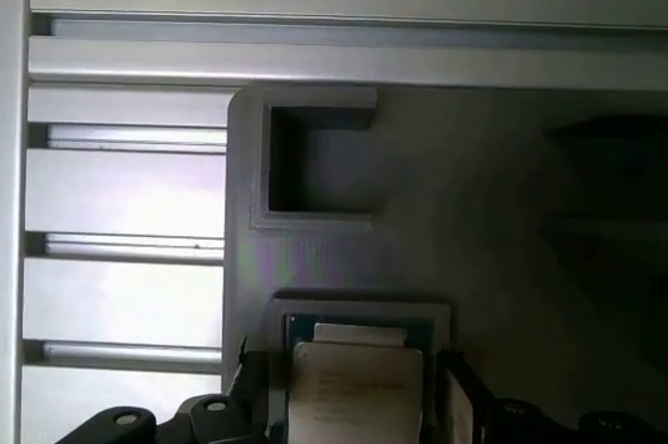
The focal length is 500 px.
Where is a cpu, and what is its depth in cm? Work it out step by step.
Position in the image: (354, 405)
Edges: (285, 396), (432, 400)
Size in the image = √((432 - 285)² + (400 - 396)²) = 147 px
Actual size ≈ 4.8 cm
Distance = focal length × actual size / size in the image = 500 × 4.8 / 147 = 16.3 cm
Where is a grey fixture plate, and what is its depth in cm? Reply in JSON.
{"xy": [504, 223], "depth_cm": 16.8}
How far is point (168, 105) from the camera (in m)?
0.176
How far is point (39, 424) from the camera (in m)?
0.181
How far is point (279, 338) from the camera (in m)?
0.166
